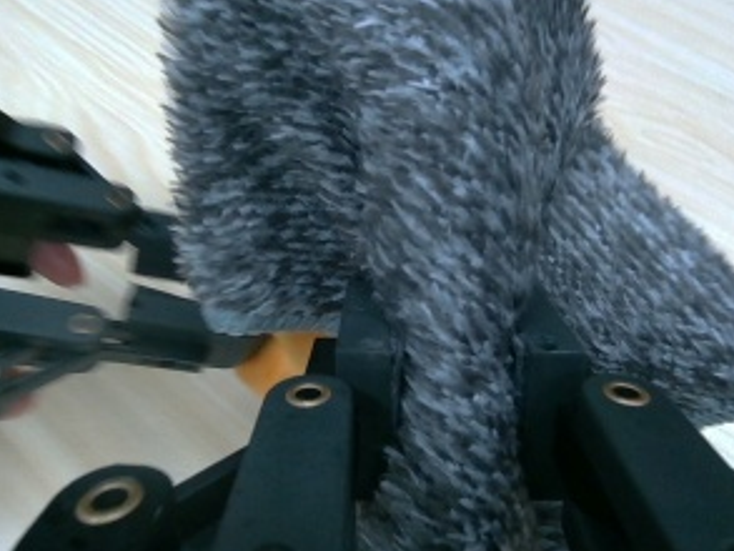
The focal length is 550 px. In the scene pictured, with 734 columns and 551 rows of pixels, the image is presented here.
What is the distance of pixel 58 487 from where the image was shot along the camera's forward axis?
0.207 meters

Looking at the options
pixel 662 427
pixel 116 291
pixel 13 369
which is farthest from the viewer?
pixel 116 291

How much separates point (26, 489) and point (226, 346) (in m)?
0.128

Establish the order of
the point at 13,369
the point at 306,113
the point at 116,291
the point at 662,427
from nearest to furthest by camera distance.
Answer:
the point at 662,427 → the point at 306,113 → the point at 13,369 → the point at 116,291

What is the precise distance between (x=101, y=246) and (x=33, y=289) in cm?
10.9

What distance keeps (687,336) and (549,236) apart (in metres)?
0.029

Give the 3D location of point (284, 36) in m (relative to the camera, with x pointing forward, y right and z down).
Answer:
(0.083, -0.013, -0.037)

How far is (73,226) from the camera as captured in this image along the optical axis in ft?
0.513

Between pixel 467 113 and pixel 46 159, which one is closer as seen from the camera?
pixel 467 113

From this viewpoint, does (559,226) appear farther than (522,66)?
Yes

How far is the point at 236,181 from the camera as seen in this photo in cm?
9.6

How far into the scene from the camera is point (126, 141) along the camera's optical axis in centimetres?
28.6

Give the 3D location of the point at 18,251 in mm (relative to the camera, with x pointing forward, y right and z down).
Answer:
(168, -105, -7)

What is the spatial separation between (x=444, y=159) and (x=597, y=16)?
310 millimetres

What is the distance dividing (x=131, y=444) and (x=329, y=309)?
0.485 ft

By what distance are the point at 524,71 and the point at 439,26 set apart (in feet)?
0.043

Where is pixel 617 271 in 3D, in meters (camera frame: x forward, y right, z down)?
(0.096, 0.045, -0.001)

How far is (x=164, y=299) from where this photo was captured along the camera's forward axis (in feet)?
0.466

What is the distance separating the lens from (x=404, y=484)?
7.8 centimetres

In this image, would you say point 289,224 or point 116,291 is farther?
point 116,291

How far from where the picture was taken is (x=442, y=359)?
76 mm

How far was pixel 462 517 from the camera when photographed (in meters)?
0.075

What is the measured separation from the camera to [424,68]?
0.243ft
